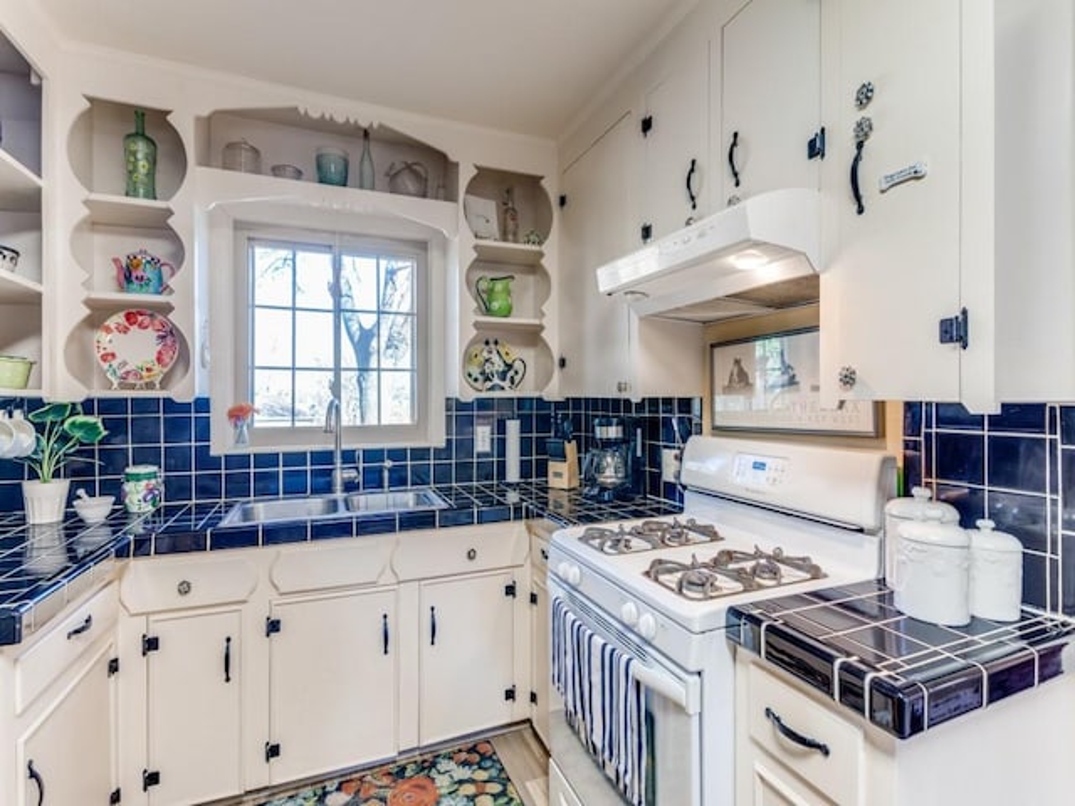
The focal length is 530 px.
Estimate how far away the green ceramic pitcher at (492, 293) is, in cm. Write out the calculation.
Opposite edges: (494, 275), (494, 317)
True span ≈ 19.1 cm
Span in pixels = 317 - 275 = 42 px
Depth = focal length * true span / span in pixels = 530 * 19.1 / 42 = 241.0 cm
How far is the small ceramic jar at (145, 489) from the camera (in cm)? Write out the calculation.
Opposite edges: (142, 464), (142, 515)
True span ≈ 18.0 cm
Span in pixels = 515 - 464 = 51 px
Depth = focal length * true span / span in pixels = 530 * 18.0 / 51 = 187.1 cm
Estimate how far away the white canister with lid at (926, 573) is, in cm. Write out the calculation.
Opposite edges: (933, 519), (933, 624)
True span ≈ 19.4 cm
Span in pixels = 624 - 519 = 105 px
Depth = focal length * true span / span in pixels = 530 * 19.4 / 105 = 97.9 cm
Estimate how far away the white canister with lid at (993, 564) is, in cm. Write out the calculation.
Opposite edges: (992, 520), (992, 621)
True span ≈ 18.7 cm
Span in pixels = 621 - 520 = 101 px
Depth = focal length * true span / span in pixels = 530 * 18.7 / 101 = 98.1 cm
